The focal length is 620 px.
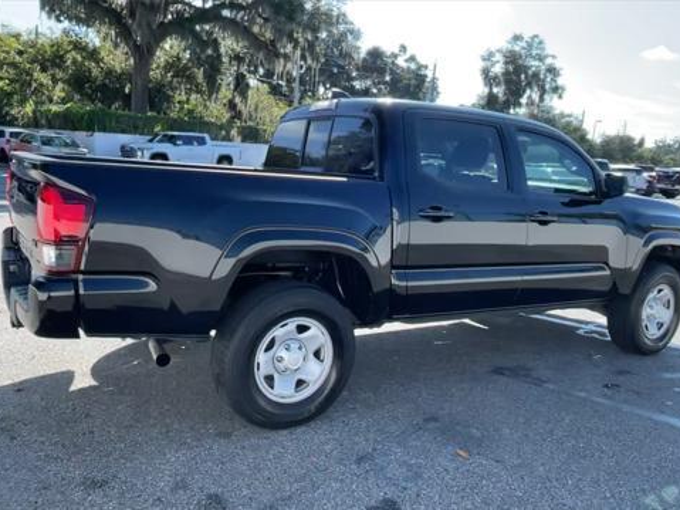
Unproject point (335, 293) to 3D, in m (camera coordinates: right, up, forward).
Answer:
(-0.03, -0.25, 4.02)

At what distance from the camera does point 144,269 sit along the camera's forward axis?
121 inches

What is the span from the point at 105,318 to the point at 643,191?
34.3 meters

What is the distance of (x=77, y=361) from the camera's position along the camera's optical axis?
440 centimetres

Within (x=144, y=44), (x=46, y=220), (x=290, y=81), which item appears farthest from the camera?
(x=290, y=81)

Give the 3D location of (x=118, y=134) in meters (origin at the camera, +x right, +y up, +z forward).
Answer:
(-9.84, 5.36, 27.19)

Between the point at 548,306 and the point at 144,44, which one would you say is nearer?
the point at 548,306

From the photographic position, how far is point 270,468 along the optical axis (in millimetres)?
3127

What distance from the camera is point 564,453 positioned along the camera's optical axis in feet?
11.4

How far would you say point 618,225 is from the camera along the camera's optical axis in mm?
5053

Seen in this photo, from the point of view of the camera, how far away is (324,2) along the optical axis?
3305cm

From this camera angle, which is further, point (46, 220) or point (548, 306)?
point (548, 306)

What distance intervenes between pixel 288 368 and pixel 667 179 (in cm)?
3638

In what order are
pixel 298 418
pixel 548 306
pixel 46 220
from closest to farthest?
pixel 46 220 → pixel 298 418 → pixel 548 306

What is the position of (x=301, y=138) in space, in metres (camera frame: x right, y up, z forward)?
(-0.29, 0.88, 4.67)

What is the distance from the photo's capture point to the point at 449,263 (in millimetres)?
4103

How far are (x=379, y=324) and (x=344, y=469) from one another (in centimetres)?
111

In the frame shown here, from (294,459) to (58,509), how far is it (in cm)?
114

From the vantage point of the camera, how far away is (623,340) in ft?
17.6

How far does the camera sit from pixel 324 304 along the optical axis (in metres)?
3.55

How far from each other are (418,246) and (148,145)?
21.2 meters

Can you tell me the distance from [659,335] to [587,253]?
1.28m

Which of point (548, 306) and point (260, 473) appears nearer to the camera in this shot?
point (260, 473)
